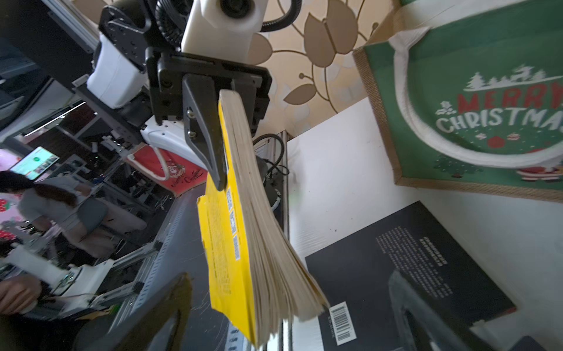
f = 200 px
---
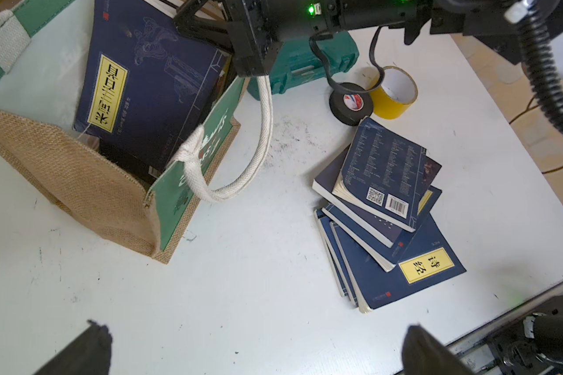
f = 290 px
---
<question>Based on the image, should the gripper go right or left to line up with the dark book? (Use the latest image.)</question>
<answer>left</answer>
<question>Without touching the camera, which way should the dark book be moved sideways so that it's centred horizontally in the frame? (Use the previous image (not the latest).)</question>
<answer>left</answer>
